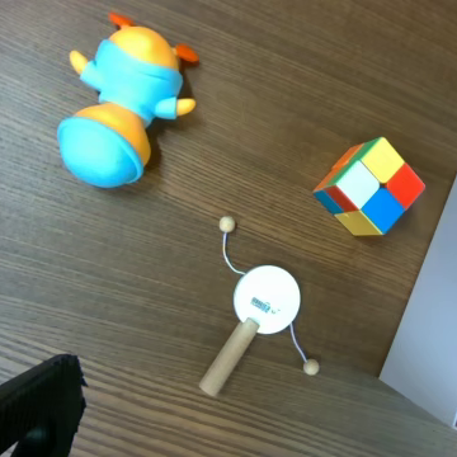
(1) On which side, left or right, of the fingers is the short wooden handle? Format: JSON
Solution: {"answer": "left"}
(2) Say the depth of the short wooden handle. (in cm) Format: JSON
Solution: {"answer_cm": 29.2}
